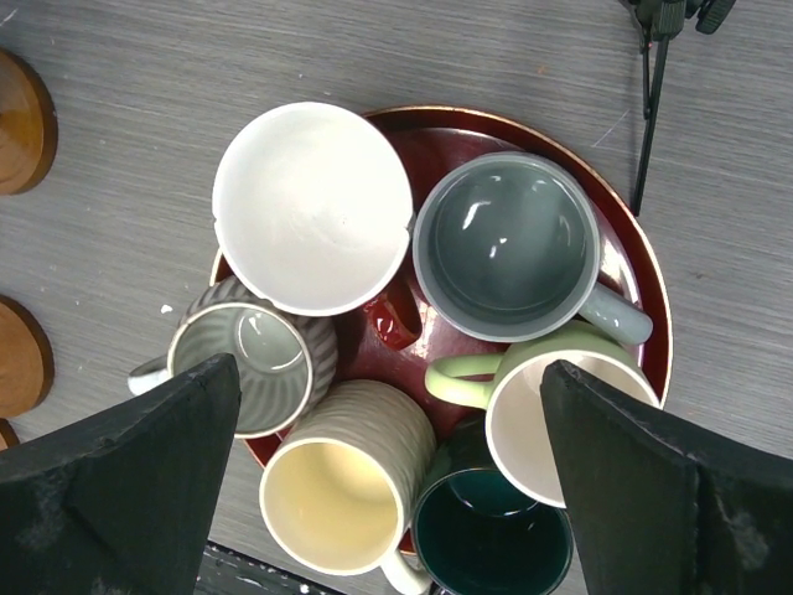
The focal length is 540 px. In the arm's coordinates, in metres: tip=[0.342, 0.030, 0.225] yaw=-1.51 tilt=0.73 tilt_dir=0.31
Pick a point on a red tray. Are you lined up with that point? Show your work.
Red tray: pixel (440, 135)
Spot straight below the gripper: (447, 296)
Offset right in the image ≈ -0.014 m
Offset up in the image ≈ 0.090 m
Image right, in the arm's axes = (cos(yaw), sin(yaw)) = (cos(-1.51), sin(-1.51)) = (0.061, -0.998)
Image up, in the arm's axes = (-sin(yaw), cos(yaw)) = (0.998, 0.061)
Move = offset right × image right + offset up × image up = -0.014 × (0.061, -0.998) + 0.090 × (0.998, 0.061) = (0.089, 0.019) m
Goal = tip + move = (0.342, 0.030) + (0.089, 0.019) = (0.431, 0.049) m
Distance to move = √(0.089² + 0.019²) = 0.091 m
Lined up (within 0.02 m)? 0.091 ≥ 0.02, so no
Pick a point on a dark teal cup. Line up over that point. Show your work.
Dark teal cup: pixel (492, 538)
Spot straight below the gripper: (447, 296)
Offset right in the image ≈ 0.027 m
Offset up in the image ≈ -0.169 m
Image right, in the arm's axes = (cos(yaw), sin(yaw)) = (cos(-1.51), sin(-1.51)) = (0.061, -0.998)
Image up, in the arm's axes = (-sin(yaw), cos(yaw)) = (0.998, 0.061)
Move = offset right × image right + offset up × image up = 0.027 × (0.061, -0.998) + (-0.169) × (0.998, 0.061) = (-0.167, -0.037) m
Goal = tip + move = (0.342, 0.030) + (-0.167, -0.037) = (0.175, -0.007) m
Distance to move = √((-0.167)² + (-0.037)²) = 0.171 m
Already lined up (within 0.02 m)? 0.171 ≥ 0.02, so no
